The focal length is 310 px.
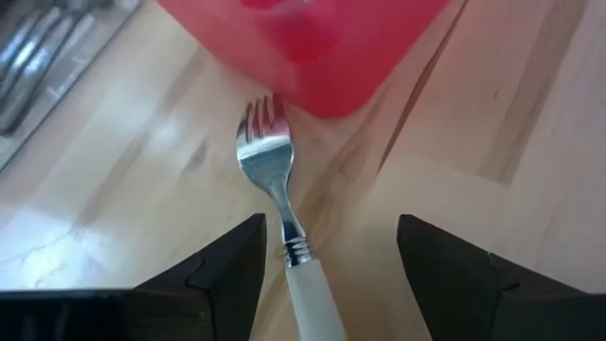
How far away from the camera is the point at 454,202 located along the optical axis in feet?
0.365

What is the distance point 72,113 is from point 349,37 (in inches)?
7.51

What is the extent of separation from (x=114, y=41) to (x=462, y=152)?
0.754 feet

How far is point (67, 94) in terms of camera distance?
203 mm

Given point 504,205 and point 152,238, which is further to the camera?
point 152,238

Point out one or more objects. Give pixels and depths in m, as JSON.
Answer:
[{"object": "red bin", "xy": [312, 47], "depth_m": 0.089}, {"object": "lone fork", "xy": [287, 227], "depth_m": 0.122}]

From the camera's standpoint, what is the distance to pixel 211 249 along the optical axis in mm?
76

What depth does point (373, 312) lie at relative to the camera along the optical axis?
0.106 meters

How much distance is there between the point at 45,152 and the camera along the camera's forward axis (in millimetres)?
187

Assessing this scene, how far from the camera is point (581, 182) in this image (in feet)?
0.335

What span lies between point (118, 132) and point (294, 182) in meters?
0.115

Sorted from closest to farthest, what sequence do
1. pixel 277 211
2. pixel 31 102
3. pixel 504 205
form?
pixel 504 205 → pixel 277 211 → pixel 31 102

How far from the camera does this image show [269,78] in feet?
0.433

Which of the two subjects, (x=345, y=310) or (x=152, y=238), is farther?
(x=152, y=238)

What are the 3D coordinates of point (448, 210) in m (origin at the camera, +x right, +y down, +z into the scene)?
(0.052, 0.014, 0.111)

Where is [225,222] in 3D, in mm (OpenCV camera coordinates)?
(-35, 21, 135)

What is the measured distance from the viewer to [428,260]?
0.276ft

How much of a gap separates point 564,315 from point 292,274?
0.081 meters
